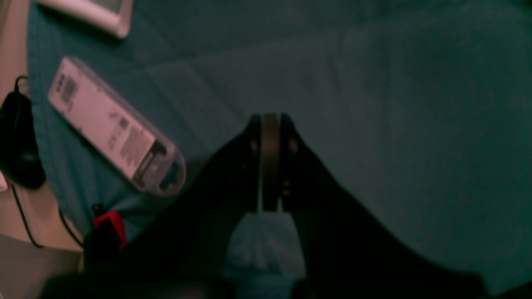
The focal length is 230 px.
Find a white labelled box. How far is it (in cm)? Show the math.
Position in the image: (112, 128)
Endpoints: (97, 150), (134, 109)
Size in the image = sqrt((134 - 97)^2 + (150 - 109)^2) = 55 px
True size: about 4.8 cm
Distance = focal length * true size / size in the image = 230 * 4.8 / 55 = 20.1 cm
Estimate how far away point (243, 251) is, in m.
0.183
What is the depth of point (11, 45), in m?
0.240
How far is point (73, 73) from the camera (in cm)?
18.8
